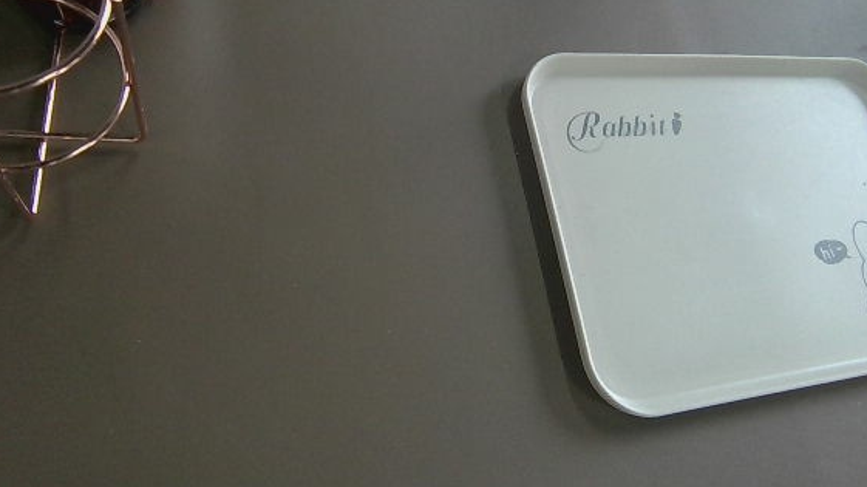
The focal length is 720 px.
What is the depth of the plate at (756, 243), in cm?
47.8
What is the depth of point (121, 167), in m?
0.35
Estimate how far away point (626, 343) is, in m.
0.40
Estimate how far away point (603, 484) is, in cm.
37.1
